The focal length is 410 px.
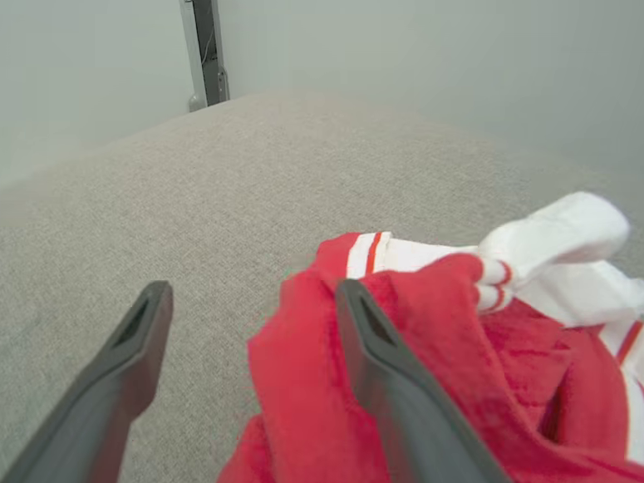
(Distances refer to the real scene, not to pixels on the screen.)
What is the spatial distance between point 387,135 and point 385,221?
0.509 ft

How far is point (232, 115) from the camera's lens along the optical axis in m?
0.482

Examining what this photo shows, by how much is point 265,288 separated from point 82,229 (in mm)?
169

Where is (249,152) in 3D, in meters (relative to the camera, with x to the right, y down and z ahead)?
(-0.069, -0.085, 0.389)

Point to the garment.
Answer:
[479,392]

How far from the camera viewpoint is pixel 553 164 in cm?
38.0

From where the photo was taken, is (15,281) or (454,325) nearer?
(454,325)

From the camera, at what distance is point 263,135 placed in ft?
1.388

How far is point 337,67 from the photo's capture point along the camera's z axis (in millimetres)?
881

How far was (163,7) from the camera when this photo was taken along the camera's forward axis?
764 millimetres

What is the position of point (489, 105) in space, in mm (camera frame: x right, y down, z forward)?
(263, -217, 728)

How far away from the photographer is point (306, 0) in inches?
33.63

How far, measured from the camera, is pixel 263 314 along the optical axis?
23.0cm

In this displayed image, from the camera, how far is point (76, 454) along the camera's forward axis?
0.179ft

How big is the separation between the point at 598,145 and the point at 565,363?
0.615m

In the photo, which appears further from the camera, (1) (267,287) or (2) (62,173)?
(2) (62,173)

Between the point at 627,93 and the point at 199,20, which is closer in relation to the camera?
the point at 627,93

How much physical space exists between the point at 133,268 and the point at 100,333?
0.054 meters
